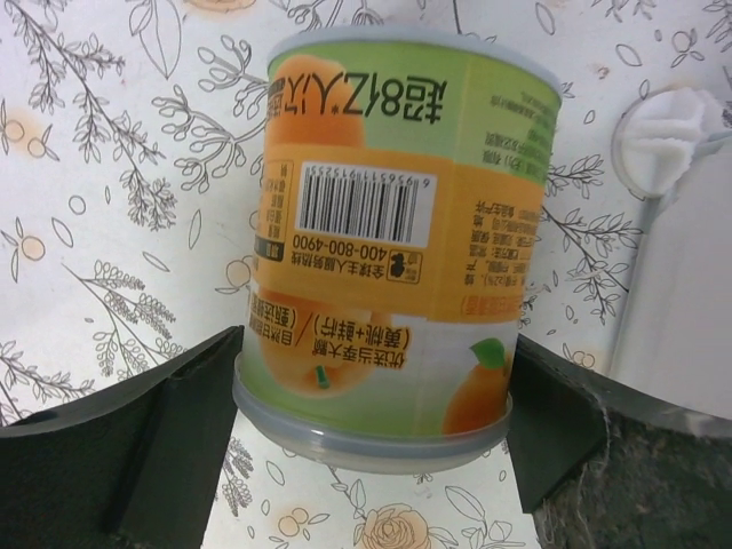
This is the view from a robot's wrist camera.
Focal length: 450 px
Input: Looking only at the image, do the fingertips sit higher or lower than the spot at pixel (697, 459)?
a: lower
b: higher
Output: b
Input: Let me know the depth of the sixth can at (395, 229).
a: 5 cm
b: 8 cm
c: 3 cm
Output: b
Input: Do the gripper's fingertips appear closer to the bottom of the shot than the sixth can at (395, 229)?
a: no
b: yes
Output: b
